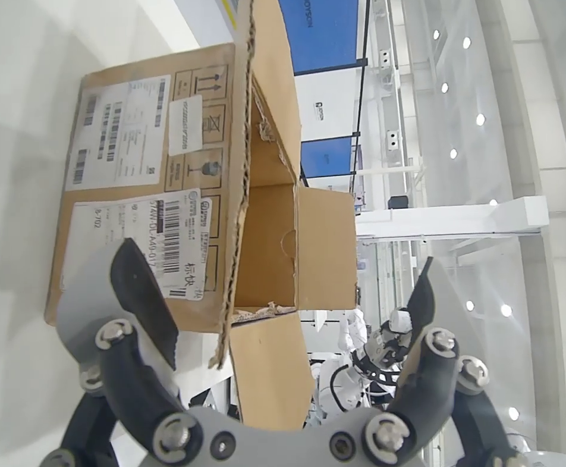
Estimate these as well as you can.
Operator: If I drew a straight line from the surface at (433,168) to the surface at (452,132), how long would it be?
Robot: 0.78m
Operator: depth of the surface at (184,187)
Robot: 0.22m
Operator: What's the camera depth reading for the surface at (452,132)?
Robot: 5.74m
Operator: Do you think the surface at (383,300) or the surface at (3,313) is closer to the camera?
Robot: The surface at (3,313)
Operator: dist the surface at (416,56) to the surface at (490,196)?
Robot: 3.46m
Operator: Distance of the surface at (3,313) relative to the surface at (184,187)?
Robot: 0.16m
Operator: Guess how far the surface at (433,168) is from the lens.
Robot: 5.90m
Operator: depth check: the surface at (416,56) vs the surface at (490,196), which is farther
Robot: The surface at (416,56)
